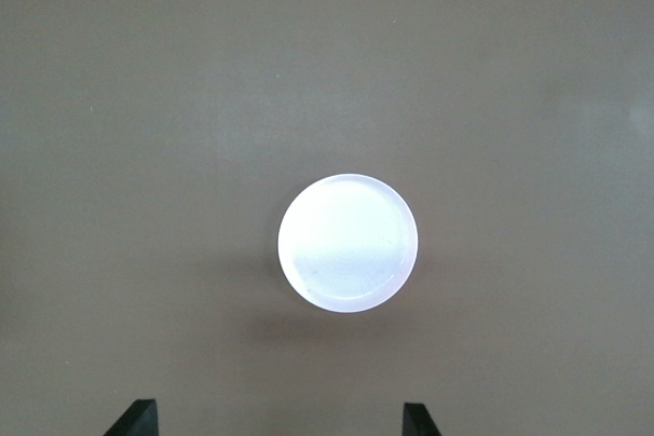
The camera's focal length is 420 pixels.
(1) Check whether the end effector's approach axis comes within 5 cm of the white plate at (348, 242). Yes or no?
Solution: no
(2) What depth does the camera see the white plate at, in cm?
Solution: Roughly 56.6 cm.
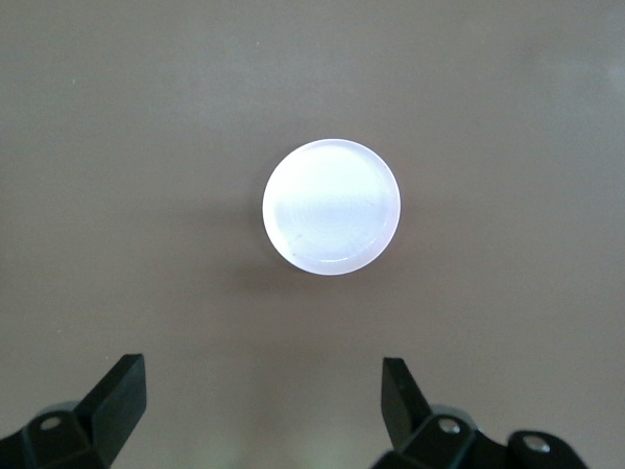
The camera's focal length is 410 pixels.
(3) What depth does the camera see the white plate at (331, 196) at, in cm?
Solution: Roughly 55.3 cm.
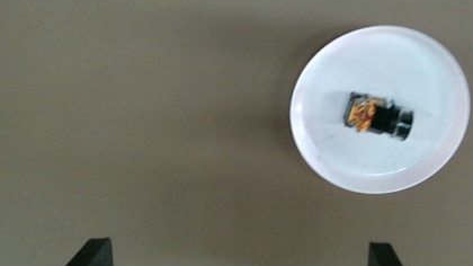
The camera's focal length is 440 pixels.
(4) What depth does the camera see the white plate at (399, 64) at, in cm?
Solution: Roughly 45.4 cm.
